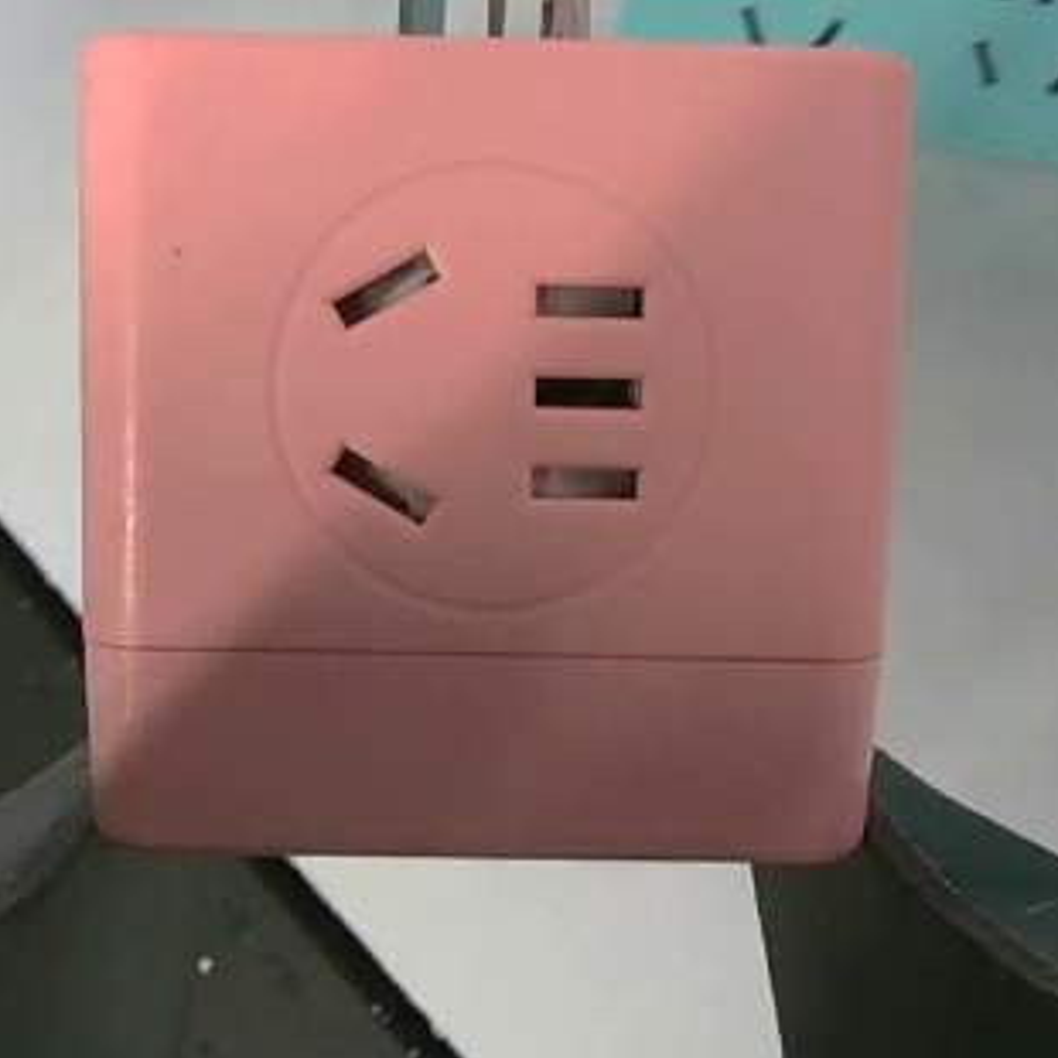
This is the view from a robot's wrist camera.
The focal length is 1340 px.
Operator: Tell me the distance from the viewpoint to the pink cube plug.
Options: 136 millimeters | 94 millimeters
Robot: 94 millimeters
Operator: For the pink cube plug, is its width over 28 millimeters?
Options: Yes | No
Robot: Yes
